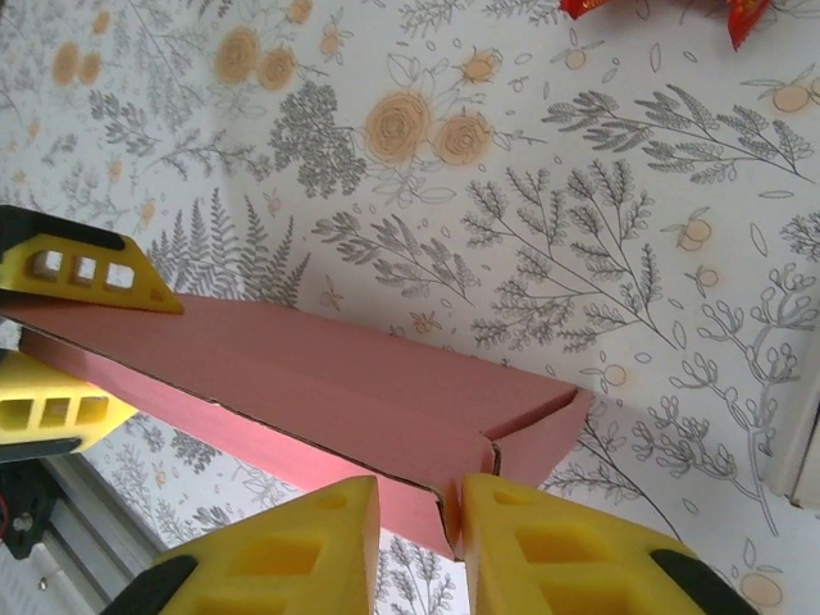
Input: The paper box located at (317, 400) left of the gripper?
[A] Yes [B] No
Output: [A]
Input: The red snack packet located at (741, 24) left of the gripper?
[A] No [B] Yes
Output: [A]
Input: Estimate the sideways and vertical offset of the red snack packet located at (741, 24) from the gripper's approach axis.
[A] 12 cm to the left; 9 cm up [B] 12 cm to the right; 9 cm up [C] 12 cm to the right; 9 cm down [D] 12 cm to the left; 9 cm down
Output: [B]
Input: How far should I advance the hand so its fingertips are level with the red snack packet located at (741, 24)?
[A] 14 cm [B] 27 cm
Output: [A]
